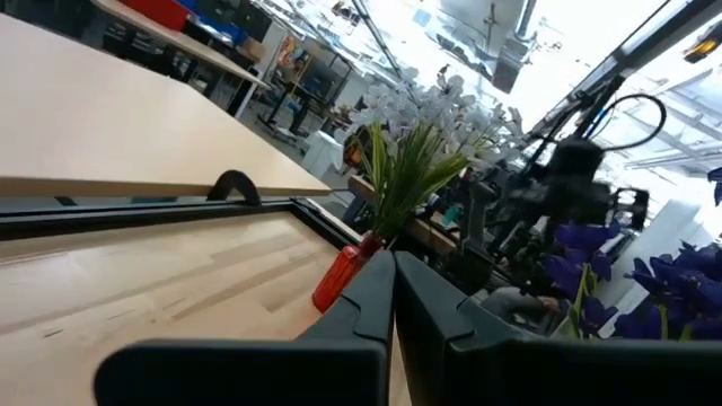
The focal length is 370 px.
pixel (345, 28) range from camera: 5322 millimetres
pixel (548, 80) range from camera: 4385 millimetres
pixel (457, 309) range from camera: 70 millimetres
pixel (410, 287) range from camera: 83 millimetres
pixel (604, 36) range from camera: 3455 millimetres
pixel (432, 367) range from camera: 69 millimetres
